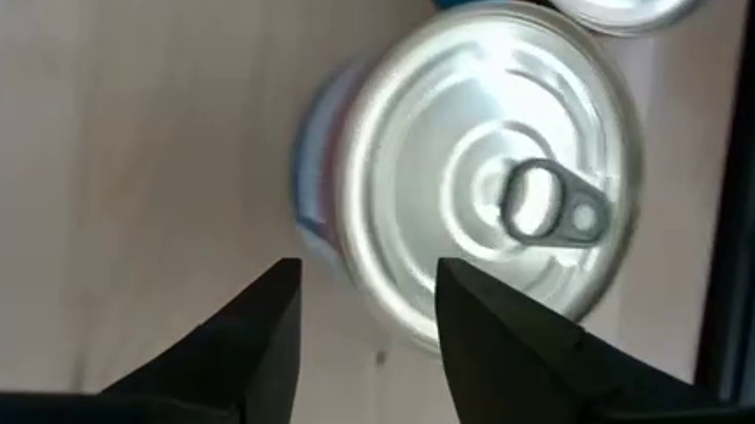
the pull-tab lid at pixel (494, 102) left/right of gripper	right
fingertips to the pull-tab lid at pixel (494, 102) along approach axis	3 centimeters
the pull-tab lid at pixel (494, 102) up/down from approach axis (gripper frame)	up 3 centimeters
